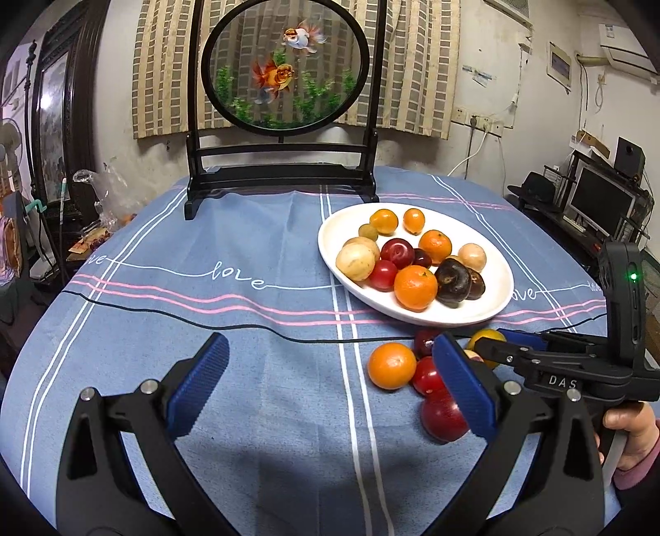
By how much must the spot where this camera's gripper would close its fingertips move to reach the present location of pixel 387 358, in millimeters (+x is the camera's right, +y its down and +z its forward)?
(41, 35, 39)

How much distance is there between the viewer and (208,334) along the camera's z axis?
0.671ft

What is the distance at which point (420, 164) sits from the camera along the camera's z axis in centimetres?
110.3

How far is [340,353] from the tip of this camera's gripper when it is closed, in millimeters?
92

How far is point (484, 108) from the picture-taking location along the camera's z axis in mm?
924

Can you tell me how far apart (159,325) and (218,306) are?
67 millimetres

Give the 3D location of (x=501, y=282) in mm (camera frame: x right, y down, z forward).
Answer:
(215, 26, 264)

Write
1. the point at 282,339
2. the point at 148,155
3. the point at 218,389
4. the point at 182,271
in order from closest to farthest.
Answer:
the point at 218,389 < the point at 282,339 < the point at 182,271 < the point at 148,155

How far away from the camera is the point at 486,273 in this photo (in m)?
0.30

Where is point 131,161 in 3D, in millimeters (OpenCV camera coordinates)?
(-1054, -534, 958)

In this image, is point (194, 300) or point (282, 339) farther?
point (194, 300)

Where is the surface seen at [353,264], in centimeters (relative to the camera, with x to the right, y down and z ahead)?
(2.2, 0.3, 24.0)

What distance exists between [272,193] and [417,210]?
10.94 inches

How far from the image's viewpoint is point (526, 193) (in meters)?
0.98

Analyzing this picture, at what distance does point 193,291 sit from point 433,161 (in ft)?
3.90

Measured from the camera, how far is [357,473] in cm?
12.2

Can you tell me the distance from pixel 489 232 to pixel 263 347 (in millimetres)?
427

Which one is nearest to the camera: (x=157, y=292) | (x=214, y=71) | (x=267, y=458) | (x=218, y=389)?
(x=267, y=458)

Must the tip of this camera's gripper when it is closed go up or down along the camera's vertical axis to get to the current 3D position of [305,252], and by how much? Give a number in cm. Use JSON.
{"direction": "up", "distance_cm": 4.7}

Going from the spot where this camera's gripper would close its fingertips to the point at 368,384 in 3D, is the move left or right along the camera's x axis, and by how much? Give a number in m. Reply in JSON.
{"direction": "right", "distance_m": 0.031}

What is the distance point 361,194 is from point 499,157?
1104mm

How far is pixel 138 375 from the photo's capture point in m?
0.15

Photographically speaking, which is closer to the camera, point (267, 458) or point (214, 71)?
point (267, 458)

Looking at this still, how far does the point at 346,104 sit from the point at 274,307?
0.38 meters

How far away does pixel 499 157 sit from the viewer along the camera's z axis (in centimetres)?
106.4

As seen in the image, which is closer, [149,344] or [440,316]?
[149,344]

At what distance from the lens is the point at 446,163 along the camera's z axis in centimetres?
109.5
